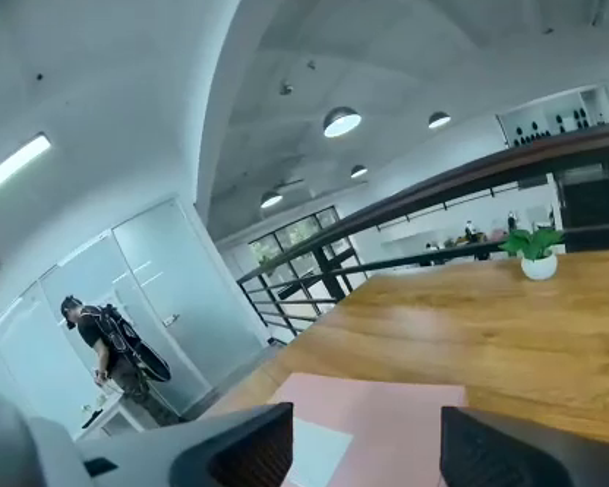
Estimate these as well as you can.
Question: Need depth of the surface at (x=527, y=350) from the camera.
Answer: 14.9 cm.

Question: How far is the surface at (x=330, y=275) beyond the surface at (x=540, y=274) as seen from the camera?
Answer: 101.9 cm.

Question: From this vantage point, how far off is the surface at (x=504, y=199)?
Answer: 436.7 cm.

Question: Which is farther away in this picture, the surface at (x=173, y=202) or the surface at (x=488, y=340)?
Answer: The surface at (x=173, y=202).

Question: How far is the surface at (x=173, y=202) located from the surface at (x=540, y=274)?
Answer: 343.9 cm.

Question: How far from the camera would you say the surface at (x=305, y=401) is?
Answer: 21.5 cm.

